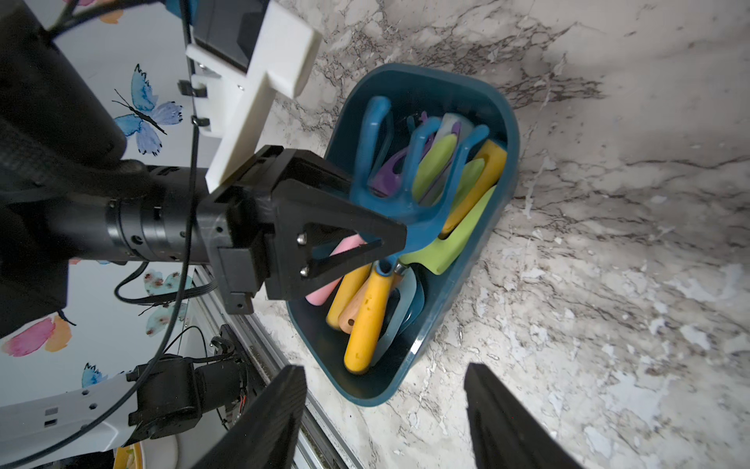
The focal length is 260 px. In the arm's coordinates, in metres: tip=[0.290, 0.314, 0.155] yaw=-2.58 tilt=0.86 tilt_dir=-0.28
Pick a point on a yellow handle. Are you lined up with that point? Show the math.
Yellow handle: at (365, 333)
Going straight down, the gripper lands at: (495, 323)
Gap right in the image ~ -0.090 m
Gap up in the image ~ -0.011 m
Image right, in the arm's axes = (cos(yaw), sin(yaw)) = (cos(-2.58), sin(-2.58)) = (-0.846, -0.533)
Image up, in the arm's axes = (-sin(yaw), cos(yaw)) = (0.533, -0.846)
Move = gap right * image right + gap up * image up = -0.090 * (-0.846, -0.533) + (-0.011) * (0.533, -0.846) = (0.070, 0.057) m
New position = tip + move = (0.290, 0.314) + (0.070, 0.057) = (0.360, 0.371) m
Length of the move = sqrt(0.070**2 + 0.057**2) = 0.090 m
Lined up (within 0.02 m)? 0.090 >= 0.02, so no
